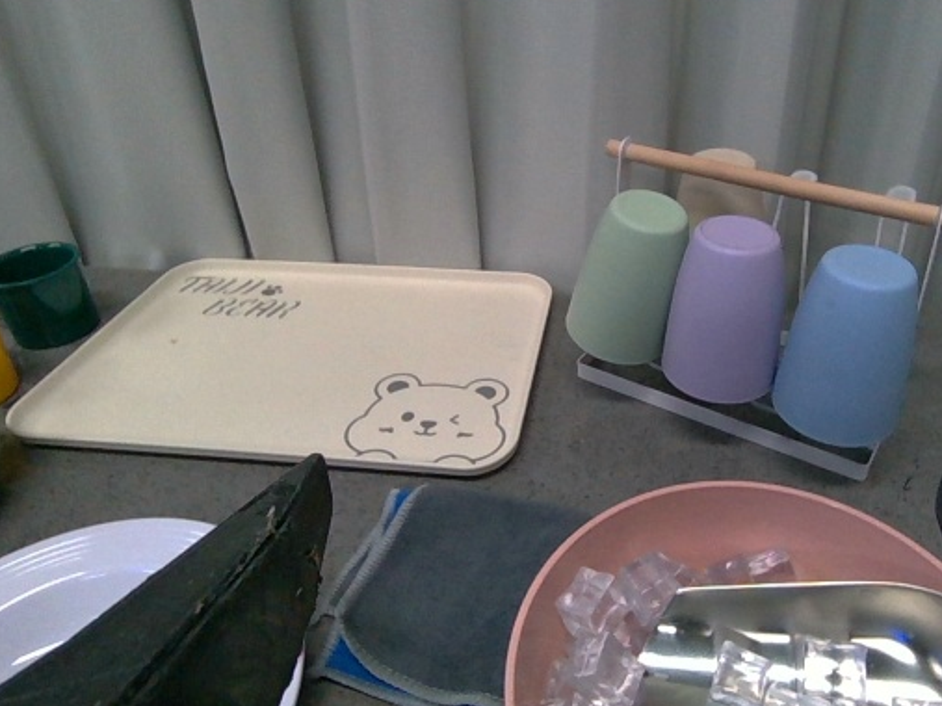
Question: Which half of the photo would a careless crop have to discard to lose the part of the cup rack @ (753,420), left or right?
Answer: right

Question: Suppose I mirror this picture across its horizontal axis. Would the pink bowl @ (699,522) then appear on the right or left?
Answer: right

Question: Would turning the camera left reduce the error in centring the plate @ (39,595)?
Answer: yes

